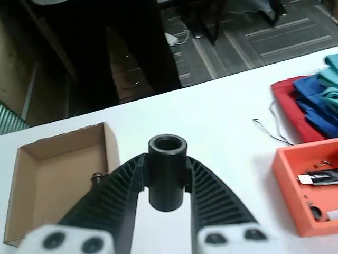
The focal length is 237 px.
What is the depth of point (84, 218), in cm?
8.6
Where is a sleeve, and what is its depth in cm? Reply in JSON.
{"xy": [167, 182], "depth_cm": 13.3}
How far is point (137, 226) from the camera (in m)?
0.331
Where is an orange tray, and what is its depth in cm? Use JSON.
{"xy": [296, 207], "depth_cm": 28.5}
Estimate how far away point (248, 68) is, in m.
1.352
